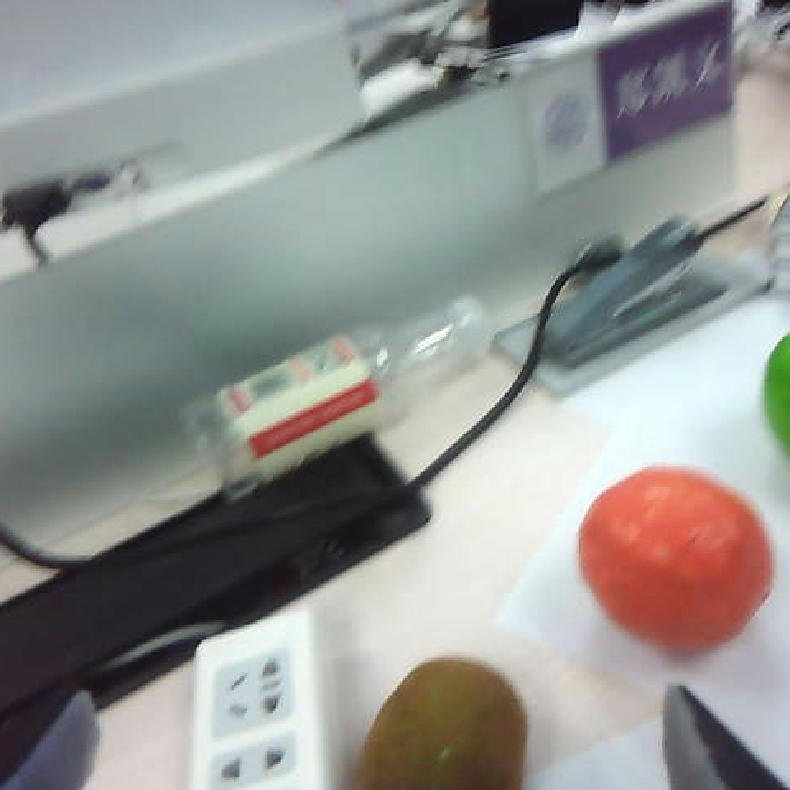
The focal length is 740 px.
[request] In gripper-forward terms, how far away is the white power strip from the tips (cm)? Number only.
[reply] 15.5
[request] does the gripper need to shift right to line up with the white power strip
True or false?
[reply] False
